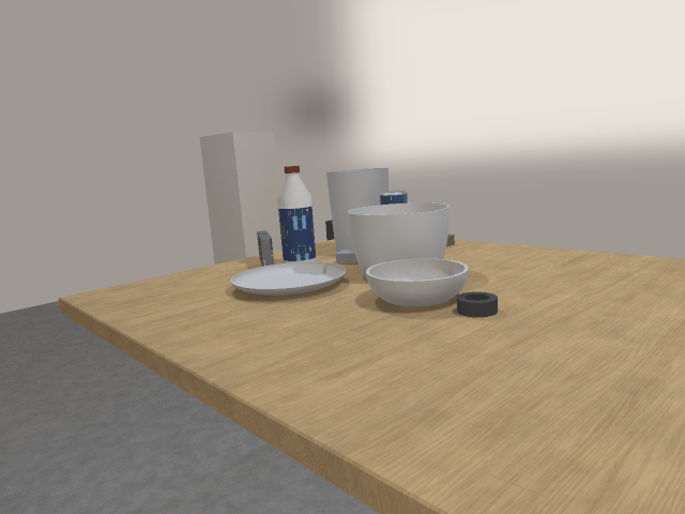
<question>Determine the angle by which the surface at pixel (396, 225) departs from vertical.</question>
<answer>3°</answer>
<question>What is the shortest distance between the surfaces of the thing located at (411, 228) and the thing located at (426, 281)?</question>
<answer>1.4 cm</answer>
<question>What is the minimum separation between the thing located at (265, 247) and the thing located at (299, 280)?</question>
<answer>5.6 cm</answer>
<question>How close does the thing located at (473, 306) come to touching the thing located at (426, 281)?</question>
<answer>1.1 cm</answer>
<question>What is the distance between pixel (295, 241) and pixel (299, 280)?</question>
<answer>12.8 cm</answer>
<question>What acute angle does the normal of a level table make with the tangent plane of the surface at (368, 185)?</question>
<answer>2°</answer>
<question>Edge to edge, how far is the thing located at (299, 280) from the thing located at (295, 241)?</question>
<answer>3.5 cm</answer>
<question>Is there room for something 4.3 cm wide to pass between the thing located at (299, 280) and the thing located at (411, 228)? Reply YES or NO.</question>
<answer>NO</answer>
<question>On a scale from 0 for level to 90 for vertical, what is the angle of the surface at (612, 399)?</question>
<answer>0°</answer>
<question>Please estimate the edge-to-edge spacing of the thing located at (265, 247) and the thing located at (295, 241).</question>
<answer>1.9 cm</answer>
